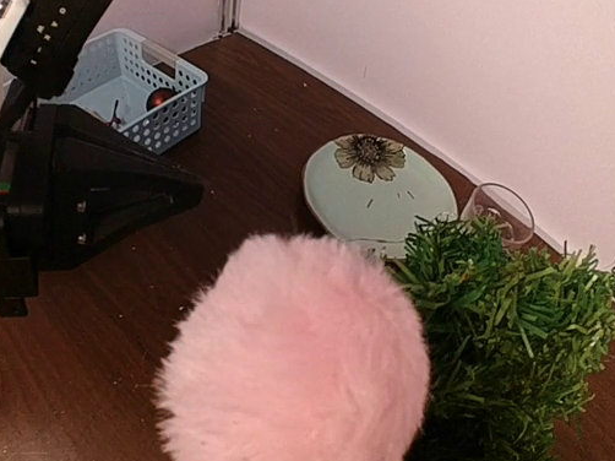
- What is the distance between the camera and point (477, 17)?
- 463 millimeters.
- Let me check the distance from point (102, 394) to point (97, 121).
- 269 millimeters.
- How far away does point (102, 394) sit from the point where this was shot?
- 327 millimeters.
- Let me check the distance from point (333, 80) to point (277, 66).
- 100 millimeters.
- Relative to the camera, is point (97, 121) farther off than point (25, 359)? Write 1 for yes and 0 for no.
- 0
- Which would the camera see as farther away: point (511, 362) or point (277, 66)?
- Point (277, 66).
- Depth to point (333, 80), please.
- 684 millimeters.
